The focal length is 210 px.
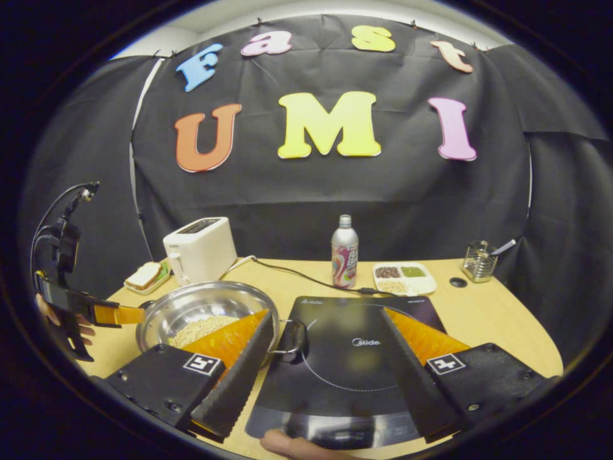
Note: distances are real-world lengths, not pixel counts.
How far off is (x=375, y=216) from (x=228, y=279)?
1.739 ft

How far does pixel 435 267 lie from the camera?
52.8 cm

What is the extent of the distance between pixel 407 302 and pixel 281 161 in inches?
24.50

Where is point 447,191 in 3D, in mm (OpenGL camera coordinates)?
(503, 163, -597)

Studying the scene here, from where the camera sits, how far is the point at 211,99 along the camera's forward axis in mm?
625

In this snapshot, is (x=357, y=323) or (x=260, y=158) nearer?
(x=357, y=323)

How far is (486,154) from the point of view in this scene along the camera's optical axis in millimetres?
514

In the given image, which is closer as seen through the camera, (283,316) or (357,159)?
(283,316)

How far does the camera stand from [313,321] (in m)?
0.329

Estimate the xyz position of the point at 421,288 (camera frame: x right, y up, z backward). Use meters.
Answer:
(0.281, -0.163, -0.428)

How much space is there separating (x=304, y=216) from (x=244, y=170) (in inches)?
11.53

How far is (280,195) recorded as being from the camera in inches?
28.15

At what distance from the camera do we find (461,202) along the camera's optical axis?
1.942 ft

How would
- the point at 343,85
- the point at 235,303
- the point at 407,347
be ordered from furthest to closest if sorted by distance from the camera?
the point at 343,85 → the point at 235,303 → the point at 407,347

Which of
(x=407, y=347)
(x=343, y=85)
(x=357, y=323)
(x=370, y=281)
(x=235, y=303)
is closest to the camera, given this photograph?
(x=407, y=347)

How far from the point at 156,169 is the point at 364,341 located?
1.052 m

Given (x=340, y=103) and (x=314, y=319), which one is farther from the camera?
(x=340, y=103)

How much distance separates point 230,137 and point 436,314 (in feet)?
2.822

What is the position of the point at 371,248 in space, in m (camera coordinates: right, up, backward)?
(0.233, -0.077, -0.710)

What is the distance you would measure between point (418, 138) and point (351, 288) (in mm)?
613

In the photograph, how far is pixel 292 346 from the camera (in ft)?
0.846

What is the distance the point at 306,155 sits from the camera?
26.48 inches

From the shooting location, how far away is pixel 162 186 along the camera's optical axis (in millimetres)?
745
